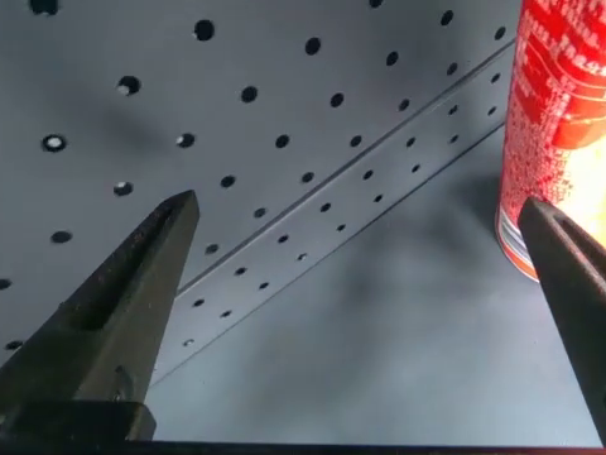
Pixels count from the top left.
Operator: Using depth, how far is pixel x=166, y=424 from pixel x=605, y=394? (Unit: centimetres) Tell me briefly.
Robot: Between pixel x=166, y=424 and pixel x=605, y=394, the distance is 19.9 cm.
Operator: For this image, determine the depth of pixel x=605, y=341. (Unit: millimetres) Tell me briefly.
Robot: The z-distance from the camera to pixel x=605, y=341 is 84 mm.
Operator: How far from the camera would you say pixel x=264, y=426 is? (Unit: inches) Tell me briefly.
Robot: Looking through the camera, pixel x=264, y=426 is about 7.8 in away.
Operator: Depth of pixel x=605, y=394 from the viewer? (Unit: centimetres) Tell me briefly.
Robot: Pixel x=605, y=394 appears at a camera distance of 8.4 cm.
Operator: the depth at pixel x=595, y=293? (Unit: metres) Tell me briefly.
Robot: The estimated depth of pixel x=595, y=293 from the camera is 0.087 m.
